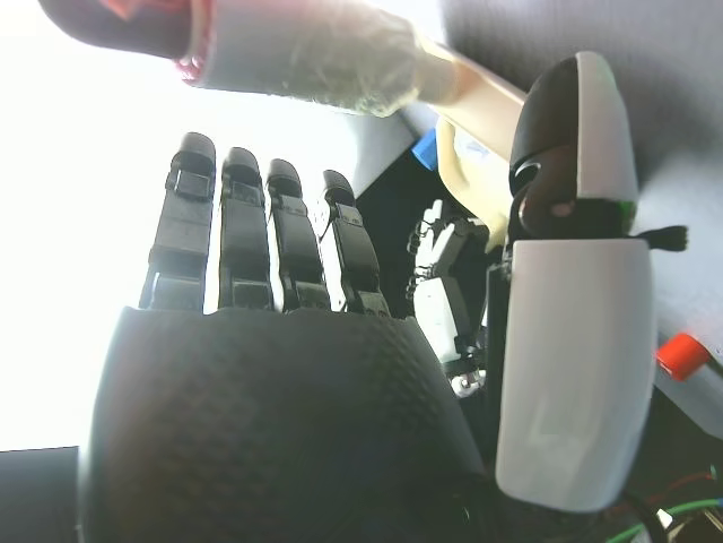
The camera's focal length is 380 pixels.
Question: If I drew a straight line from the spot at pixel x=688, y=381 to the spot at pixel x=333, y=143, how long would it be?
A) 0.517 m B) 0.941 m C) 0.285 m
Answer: A) 0.517 m

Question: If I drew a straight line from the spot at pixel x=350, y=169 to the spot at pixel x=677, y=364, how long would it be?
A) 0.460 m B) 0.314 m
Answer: A) 0.460 m

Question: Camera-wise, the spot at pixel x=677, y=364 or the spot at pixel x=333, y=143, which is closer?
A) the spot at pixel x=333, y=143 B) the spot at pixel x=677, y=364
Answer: B) the spot at pixel x=677, y=364

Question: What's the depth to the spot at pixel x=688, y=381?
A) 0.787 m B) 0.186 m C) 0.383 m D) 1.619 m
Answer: C) 0.383 m

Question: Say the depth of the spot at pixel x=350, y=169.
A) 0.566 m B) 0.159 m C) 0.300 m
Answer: A) 0.566 m

